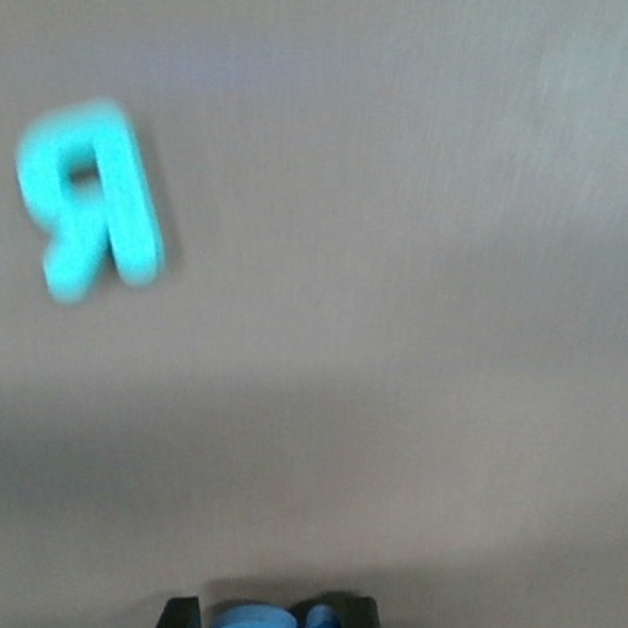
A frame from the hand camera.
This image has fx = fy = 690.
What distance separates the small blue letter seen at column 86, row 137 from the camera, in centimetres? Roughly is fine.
14

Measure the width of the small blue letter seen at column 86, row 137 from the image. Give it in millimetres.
26

